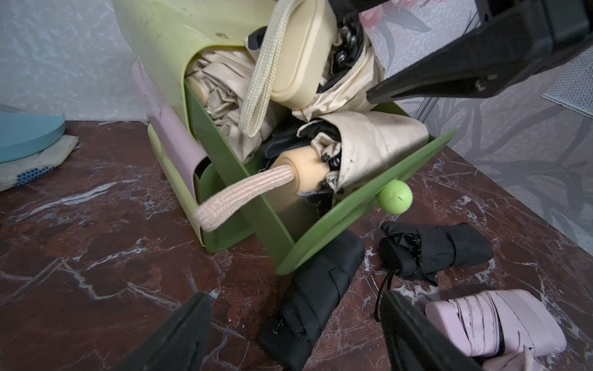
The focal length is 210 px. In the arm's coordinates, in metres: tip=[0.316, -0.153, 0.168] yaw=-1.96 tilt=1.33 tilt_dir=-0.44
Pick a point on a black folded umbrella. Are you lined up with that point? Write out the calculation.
Black folded umbrella: at (320, 289)
Going straight down, the gripper lands: below the image
Gap right in the image ≈ 0.052 m
Gap up in the image ≈ 0.058 m
Image right, in the arm's axes = (cos(yaw), sin(yaw)) = (cos(-1.96), sin(-1.96)) = (-0.379, -0.925)
Image up, in the arm's axes = (-sin(yaw), cos(yaw)) = (0.925, -0.379)
Move = gap right * image right + gap up * image up = 0.052 * (-0.379, -0.925) + 0.058 * (0.925, -0.379) = (0.034, -0.070) m
Goal = tip + move = (0.316, -0.153) + (0.034, -0.070) = (0.350, -0.223) m
Length of the move = sqrt(0.034^2 + (-0.070)^2) = 0.078 m
Lined up (within 0.02 m)? 0.078 >= 0.02, so no
